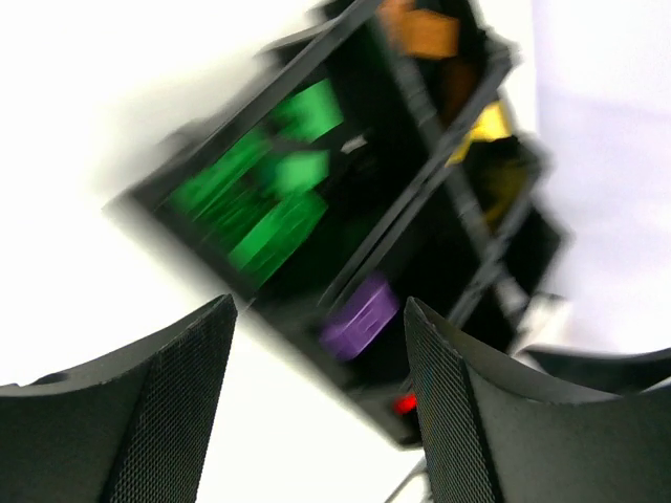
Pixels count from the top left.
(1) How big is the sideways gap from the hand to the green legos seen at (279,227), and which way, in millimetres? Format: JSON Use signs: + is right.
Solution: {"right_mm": -32}
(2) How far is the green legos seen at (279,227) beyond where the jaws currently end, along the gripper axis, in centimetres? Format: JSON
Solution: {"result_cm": 11}
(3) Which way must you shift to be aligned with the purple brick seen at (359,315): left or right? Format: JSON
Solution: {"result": "right"}
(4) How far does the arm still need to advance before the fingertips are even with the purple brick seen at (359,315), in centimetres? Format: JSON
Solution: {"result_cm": 9}
